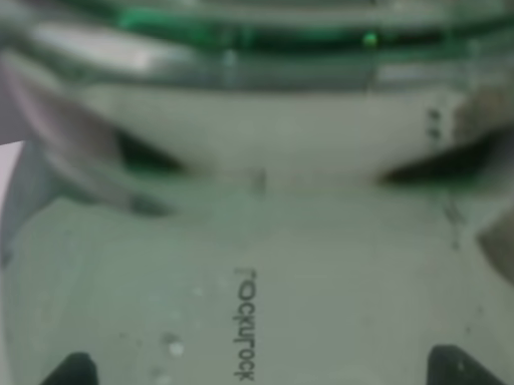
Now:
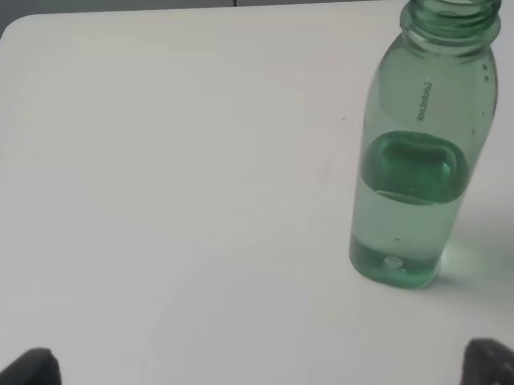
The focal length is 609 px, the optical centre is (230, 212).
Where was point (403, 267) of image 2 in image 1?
out of view
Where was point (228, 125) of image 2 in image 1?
out of view
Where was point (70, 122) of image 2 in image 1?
out of view
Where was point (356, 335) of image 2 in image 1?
out of view
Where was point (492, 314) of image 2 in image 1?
out of view
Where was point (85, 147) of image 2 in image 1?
out of view
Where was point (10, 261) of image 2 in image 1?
out of view
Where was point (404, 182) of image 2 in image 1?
out of view
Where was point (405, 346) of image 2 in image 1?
out of view
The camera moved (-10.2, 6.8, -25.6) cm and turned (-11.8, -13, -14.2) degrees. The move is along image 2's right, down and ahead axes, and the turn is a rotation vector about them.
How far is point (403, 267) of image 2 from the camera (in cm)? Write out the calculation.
Match in image 1: out of view, so can't triangulate
Depth by eye: about 41.2 cm
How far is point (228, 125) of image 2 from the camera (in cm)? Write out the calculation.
Match in image 1: out of view, so can't triangulate
Depth by eye: about 54.7 cm
